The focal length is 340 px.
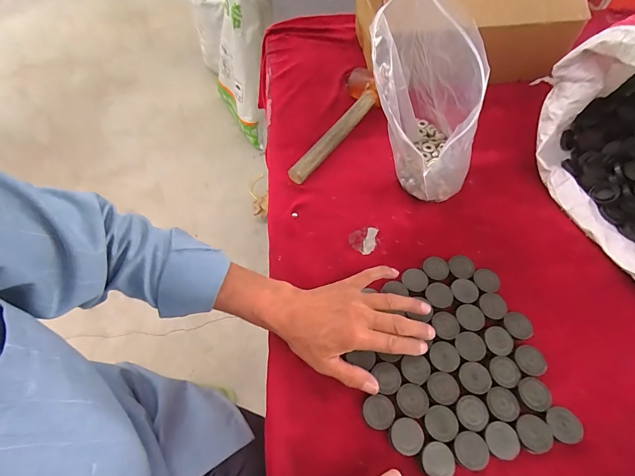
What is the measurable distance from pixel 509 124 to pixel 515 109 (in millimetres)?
45

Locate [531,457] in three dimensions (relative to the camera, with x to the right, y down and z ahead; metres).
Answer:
(0.216, 0.221, 0.341)

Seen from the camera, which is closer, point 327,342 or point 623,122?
point 327,342

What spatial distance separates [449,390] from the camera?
363 mm

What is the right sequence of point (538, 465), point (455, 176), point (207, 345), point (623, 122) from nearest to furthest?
point (538, 465)
point (455, 176)
point (623, 122)
point (207, 345)

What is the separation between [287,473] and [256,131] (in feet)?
4.894

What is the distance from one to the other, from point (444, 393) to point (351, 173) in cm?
34.2

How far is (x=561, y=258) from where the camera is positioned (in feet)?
1.539

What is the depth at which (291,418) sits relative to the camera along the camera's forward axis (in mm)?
358

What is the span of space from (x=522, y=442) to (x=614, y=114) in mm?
523

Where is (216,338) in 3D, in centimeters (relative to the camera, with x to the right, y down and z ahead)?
(-33.9, 33.8, 114.1)

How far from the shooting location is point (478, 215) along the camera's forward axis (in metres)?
0.508

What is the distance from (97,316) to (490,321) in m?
1.152

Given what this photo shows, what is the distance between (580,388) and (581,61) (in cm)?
42.5

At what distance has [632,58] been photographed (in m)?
0.421

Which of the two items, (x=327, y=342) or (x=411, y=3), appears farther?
(x=411, y=3)

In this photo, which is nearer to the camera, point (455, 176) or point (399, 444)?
point (399, 444)

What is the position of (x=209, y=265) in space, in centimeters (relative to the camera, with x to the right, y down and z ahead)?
(-12.0, 3.0, 37.7)

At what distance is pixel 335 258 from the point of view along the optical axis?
471 millimetres

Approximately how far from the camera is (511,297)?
0.446 meters

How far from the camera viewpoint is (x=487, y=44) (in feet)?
1.891

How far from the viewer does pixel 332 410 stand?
0.362 m

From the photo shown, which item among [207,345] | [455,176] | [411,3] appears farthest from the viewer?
[207,345]
